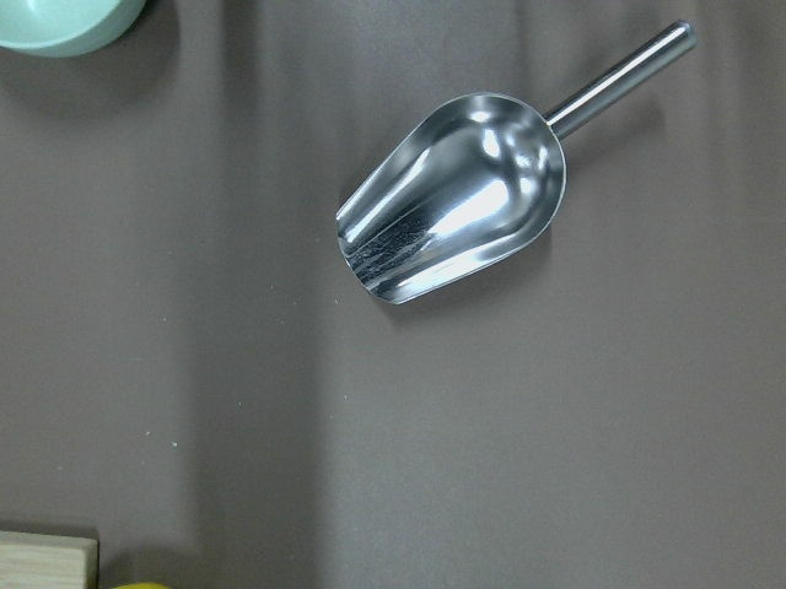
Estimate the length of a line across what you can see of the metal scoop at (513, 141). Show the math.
True size ≈ 7.9 cm
Opposite edges: (467, 95), (562, 191)
Size in pixels = √((562 - 467)² + (191 - 95)²) = 135 px
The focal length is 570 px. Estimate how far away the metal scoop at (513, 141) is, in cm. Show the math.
Distance from the camera = focal length × true size / size in pixels = 570 × 7.9 / 135 = 33.4 cm
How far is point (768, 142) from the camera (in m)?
0.364
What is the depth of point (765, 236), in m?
0.363
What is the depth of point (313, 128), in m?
0.375
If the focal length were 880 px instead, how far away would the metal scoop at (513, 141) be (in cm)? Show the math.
Distance from the camera = focal length × true size / size in pixels = 880 × 7.9 / 135 = 51.5 cm
